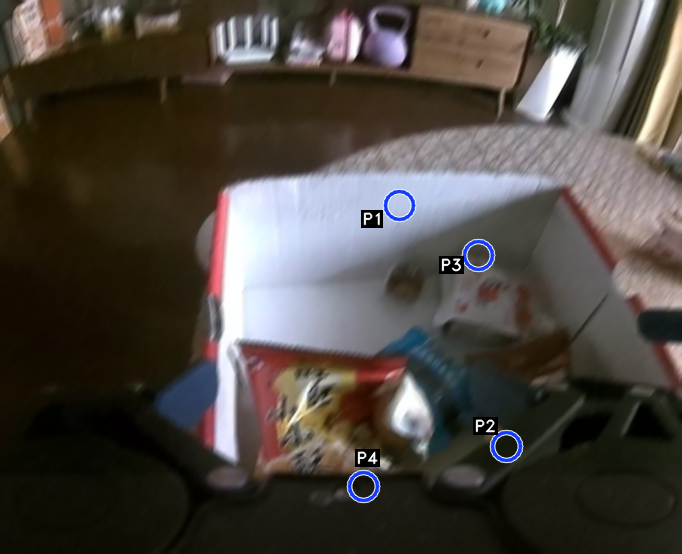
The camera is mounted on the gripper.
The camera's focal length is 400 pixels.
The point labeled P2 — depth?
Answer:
Estimated at 6.9 centimeters.
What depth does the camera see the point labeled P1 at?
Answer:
Around 29.5 centimeters.
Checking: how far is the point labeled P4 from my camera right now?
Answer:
Maybe 6.0 centimeters.
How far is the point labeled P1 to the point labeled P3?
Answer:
~9.9 centimeters
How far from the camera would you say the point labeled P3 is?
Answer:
I'd say 34.4 centimeters.
